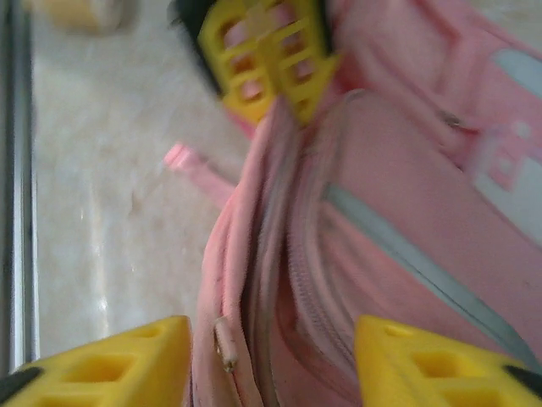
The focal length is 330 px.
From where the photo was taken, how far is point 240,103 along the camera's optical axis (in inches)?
5.37

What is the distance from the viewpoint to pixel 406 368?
6.5 cm

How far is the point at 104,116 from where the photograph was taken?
1.056 feet

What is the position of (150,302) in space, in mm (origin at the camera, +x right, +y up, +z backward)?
(-99, -78, -272)

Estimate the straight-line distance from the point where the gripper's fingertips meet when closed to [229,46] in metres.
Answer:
0.099

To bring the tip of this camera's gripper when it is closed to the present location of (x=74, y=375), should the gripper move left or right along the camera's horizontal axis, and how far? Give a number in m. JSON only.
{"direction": "left", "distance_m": 0.038}

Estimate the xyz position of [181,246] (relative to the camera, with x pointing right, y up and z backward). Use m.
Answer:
(-0.077, -0.034, -0.288)

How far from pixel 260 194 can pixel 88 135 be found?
26.4 centimetres

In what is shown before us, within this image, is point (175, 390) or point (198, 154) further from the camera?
point (198, 154)

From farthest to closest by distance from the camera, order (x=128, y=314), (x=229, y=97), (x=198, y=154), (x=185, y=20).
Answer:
(x=198, y=154) → (x=128, y=314) → (x=229, y=97) → (x=185, y=20)

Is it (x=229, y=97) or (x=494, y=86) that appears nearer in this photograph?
(x=229, y=97)

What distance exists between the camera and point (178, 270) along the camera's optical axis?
0.282 meters

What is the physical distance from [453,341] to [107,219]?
0.285m

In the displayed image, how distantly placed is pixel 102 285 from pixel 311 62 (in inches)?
9.61

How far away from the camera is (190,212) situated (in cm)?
29.8

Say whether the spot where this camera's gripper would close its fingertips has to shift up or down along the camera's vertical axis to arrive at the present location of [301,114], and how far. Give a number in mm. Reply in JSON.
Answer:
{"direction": "up", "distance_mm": 75}

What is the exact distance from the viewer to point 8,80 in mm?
332

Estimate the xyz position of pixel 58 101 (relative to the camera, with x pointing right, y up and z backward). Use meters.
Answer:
(-0.210, 0.104, -0.324)

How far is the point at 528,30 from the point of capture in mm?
388

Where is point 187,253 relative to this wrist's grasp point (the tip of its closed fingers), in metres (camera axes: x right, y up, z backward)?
(-0.072, -0.004, -0.193)

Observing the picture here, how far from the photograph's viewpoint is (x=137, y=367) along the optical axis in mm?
64

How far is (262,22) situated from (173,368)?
11.1cm

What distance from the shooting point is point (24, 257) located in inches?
11.07

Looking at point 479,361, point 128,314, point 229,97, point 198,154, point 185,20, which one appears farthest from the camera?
point 198,154

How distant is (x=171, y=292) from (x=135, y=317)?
34 millimetres

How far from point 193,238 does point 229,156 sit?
0.277 ft

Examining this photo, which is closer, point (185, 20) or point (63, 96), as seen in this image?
point (185, 20)
